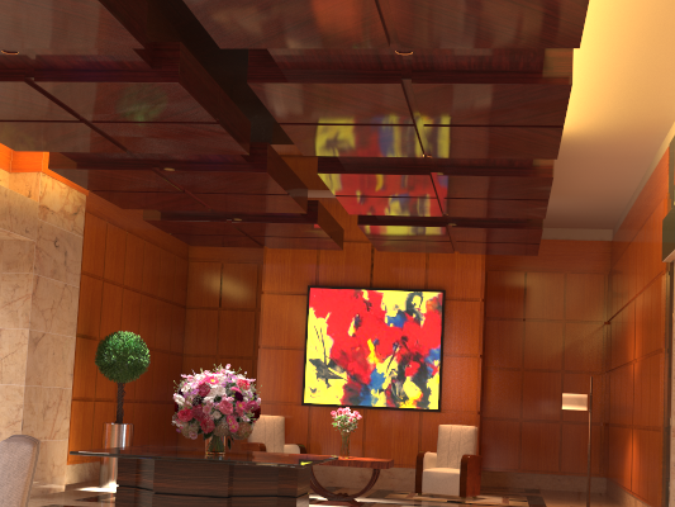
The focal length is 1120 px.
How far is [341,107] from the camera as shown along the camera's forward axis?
8143 millimetres

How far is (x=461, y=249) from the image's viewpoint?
583 inches

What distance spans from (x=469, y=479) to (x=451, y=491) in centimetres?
28

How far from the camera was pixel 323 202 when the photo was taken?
16529 mm

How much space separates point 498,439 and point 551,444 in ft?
2.74

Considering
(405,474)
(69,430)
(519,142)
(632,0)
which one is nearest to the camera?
(632,0)

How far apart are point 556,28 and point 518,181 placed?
418 centimetres

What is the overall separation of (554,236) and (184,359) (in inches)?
253

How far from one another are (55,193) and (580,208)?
7.72 metres

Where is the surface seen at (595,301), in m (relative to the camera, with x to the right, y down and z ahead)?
(4.12, 0.76, 17.88)

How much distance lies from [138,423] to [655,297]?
806 centimetres

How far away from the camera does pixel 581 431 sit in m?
17.6

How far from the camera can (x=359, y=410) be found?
16.0m

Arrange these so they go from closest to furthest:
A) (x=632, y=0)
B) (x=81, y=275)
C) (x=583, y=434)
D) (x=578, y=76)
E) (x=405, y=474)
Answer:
(x=632, y=0)
(x=578, y=76)
(x=81, y=275)
(x=405, y=474)
(x=583, y=434)

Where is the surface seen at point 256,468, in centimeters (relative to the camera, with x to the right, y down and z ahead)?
(-56, 148, 771)

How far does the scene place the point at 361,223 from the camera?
1330 cm

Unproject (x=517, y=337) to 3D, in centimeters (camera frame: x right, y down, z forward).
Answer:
(288, 135, 1797)

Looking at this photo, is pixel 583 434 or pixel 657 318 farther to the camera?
pixel 583 434

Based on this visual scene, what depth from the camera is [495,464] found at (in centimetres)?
1773

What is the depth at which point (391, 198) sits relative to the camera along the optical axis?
11.5m

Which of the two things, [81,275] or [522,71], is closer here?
[522,71]

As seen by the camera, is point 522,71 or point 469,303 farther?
point 469,303

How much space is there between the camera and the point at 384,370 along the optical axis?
52.4 ft
